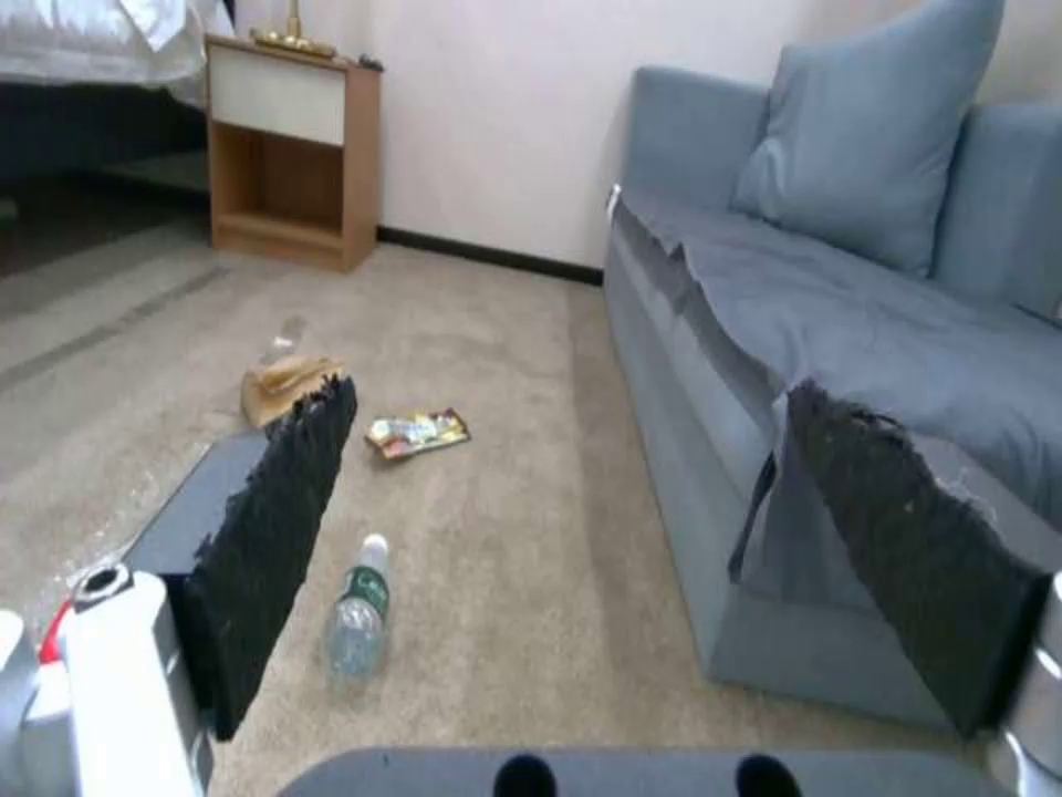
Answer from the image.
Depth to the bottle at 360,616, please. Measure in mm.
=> 534 millimetres
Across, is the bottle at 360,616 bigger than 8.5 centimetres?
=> no
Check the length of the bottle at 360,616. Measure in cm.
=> 16.0 centimetres
